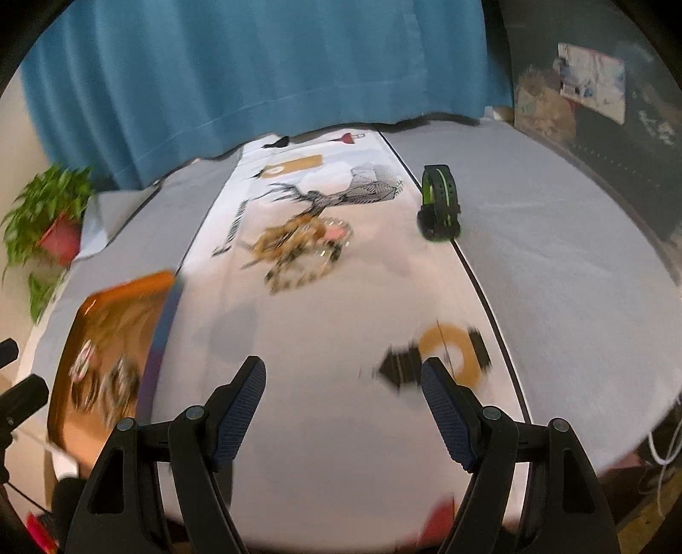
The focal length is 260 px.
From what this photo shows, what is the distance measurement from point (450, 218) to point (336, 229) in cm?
11.8

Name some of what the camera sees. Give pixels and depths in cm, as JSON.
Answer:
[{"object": "printed white cloth", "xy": [341, 307], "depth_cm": 21.0}, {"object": "grey table", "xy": [554, 239], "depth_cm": 21.2}]

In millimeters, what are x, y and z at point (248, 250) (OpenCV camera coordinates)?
(-104, -42, 280)

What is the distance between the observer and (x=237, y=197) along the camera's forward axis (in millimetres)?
381

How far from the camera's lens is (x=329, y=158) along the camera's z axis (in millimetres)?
413

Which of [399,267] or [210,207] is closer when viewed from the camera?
[399,267]

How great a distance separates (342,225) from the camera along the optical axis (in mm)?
277

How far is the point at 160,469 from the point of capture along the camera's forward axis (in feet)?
0.44

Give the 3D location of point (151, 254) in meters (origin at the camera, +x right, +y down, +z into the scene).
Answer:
(-0.301, -0.054, 0.335)

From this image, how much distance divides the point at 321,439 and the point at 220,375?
0.10 meters

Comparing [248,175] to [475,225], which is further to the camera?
[248,175]

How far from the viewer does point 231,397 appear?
80 mm

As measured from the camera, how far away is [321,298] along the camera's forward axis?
0.22 meters

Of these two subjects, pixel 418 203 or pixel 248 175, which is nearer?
pixel 418 203

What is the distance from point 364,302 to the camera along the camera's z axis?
0.684ft

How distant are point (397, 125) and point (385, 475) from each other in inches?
23.84

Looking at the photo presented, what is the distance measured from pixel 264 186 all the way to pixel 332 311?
278mm

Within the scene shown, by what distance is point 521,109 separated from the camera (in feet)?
1.30
